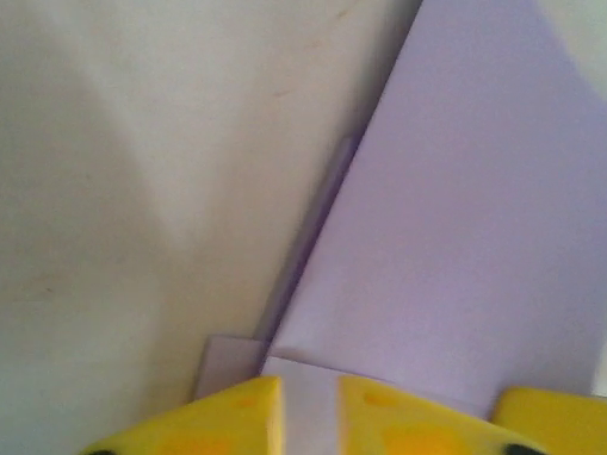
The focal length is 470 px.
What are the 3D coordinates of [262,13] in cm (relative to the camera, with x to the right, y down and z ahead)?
(-0.7, -3.8, 8.4)

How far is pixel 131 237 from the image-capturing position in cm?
7.8

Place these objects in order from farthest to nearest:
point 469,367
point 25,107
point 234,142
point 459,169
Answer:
1. point 469,367
2. point 459,169
3. point 234,142
4. point 25,107

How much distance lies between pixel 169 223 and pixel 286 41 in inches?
1.58

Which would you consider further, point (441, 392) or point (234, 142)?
point (441, 392)

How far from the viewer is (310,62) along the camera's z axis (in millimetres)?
92

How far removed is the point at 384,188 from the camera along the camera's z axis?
0.361ft

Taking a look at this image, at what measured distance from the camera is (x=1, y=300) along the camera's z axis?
68 mm

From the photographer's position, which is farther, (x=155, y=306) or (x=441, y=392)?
(x=441, y=392)

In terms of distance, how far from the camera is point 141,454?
0.063m

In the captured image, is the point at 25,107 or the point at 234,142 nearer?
the point at 25,107

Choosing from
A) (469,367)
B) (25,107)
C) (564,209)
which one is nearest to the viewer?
(25,107)

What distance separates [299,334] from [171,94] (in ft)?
0.185

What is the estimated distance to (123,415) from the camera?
0.275ft

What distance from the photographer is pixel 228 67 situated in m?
0.082

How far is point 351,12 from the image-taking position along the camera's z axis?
3.75 inches

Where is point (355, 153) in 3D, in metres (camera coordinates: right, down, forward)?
(0.012, -0.016, 0.104)

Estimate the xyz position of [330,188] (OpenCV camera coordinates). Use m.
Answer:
(0.006, -0.008, 0.102)

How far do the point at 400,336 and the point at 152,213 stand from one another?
0.247 ft

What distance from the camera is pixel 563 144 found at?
0.529 ft

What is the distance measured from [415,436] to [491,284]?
9.0 cm

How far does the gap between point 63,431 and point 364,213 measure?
0.237 ft
